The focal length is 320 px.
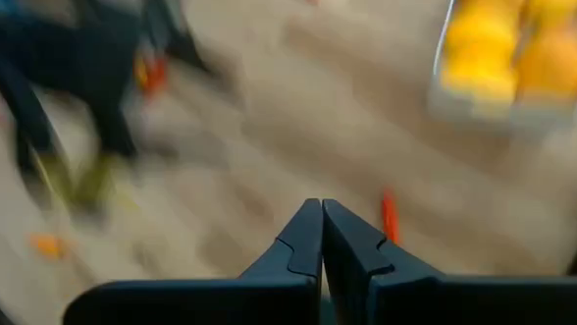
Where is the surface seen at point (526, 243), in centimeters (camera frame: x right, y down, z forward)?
(22.0, 7.5, 28.8)

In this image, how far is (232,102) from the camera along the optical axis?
39.2 cm

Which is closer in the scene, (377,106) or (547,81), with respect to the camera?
(547,81)

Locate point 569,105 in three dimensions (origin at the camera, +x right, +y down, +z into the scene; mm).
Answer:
(248, -50, 272)

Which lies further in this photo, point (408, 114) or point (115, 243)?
point (115, 243)

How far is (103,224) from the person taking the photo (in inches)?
15.10

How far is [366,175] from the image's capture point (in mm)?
335

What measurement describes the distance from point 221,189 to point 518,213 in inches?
11.93

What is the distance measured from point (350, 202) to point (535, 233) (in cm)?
17.1

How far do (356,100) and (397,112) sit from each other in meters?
0.05

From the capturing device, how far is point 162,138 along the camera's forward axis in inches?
15.70

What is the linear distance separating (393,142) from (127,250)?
12.68 inches

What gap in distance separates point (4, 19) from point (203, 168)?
22.6 cm

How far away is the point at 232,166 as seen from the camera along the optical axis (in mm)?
370

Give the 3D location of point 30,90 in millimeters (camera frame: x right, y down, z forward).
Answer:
(-147, -41, 182)

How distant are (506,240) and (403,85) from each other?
0.18 metres

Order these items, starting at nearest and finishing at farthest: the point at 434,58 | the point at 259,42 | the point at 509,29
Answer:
the point at 509,29 → the point at 434,58 → the point at 259,42

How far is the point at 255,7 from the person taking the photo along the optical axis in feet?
1.39

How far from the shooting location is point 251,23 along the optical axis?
0.42 m

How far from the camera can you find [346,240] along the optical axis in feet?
0.25

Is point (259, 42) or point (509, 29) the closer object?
point (509, 29)

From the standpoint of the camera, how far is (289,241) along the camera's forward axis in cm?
7.4

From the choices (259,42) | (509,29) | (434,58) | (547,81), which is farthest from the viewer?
(259,42)
